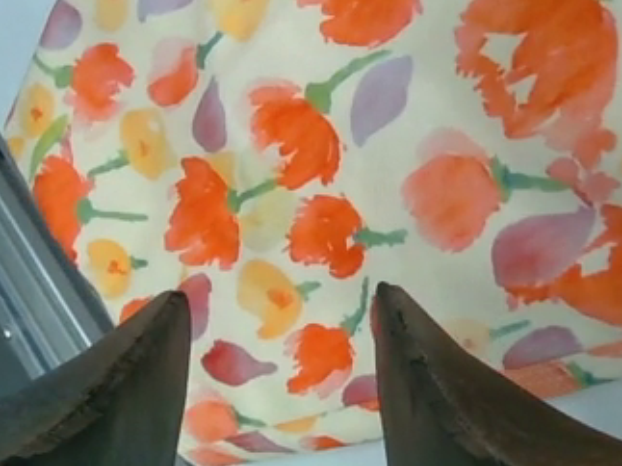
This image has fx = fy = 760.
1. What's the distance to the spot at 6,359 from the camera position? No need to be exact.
51 centimeters
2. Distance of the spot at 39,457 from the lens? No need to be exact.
7 centimeters
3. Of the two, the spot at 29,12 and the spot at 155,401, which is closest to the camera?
The spot at 155,401
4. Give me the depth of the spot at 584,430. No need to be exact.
8 centimeters
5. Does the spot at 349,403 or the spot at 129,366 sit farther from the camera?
The spot at 349,403
